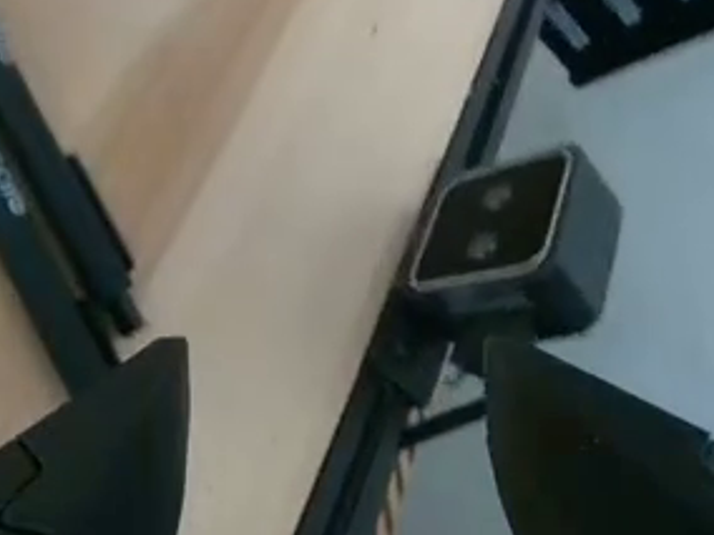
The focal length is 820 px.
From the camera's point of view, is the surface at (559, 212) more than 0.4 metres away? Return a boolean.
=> false
